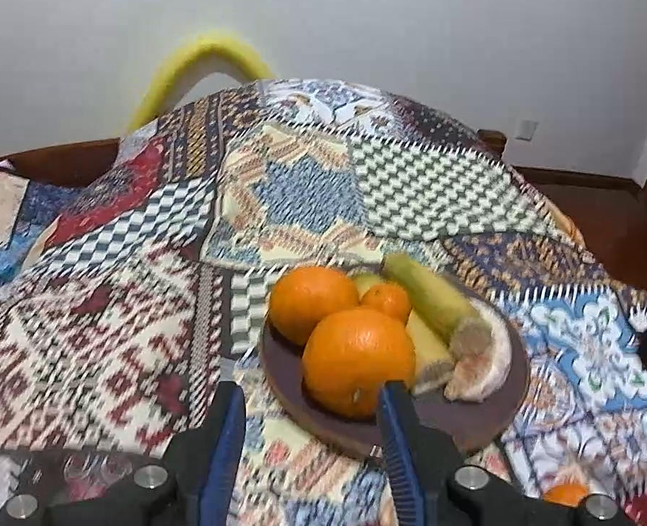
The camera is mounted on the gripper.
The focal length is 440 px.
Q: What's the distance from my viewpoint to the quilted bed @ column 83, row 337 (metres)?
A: ~0.272 metres.
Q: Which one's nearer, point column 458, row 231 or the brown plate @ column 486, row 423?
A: The brown plate @ column 486, row 423.
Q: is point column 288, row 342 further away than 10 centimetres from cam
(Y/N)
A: Y.
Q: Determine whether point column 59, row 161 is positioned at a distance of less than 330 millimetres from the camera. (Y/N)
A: N.
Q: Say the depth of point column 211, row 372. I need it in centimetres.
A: ~27.4 centimetres.
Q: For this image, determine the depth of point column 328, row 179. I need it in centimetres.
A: ~52.0 centimetres.
